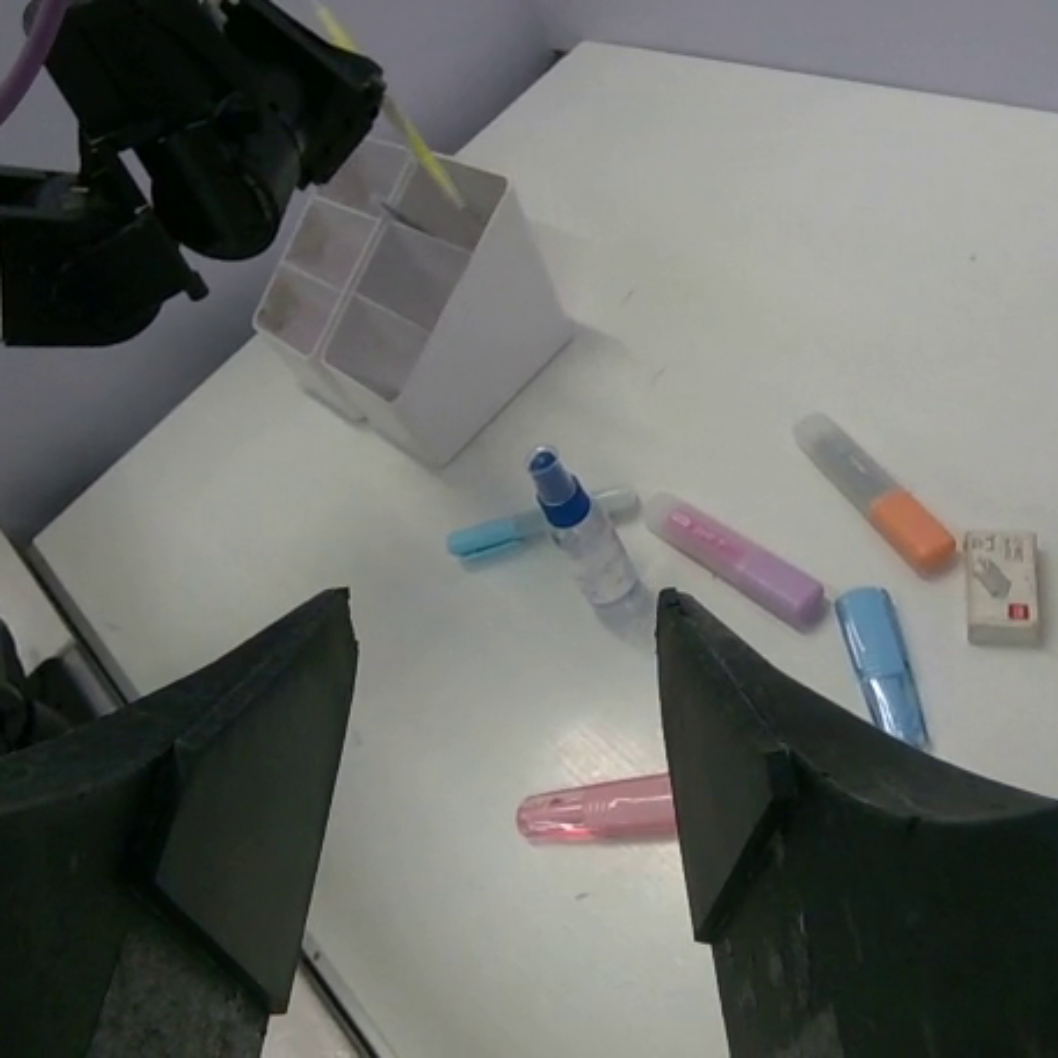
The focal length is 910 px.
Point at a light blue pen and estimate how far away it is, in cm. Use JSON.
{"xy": [513, 530], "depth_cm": 55.0}
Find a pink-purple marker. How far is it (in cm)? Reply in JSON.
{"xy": [734, 562], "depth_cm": 48.3}
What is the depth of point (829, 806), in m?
0.07
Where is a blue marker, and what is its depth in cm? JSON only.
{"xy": [882, 664], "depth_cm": 42.6}
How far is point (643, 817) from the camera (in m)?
0.43
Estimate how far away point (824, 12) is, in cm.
68.8
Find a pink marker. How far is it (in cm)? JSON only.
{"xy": [599, 810], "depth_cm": 43.7}
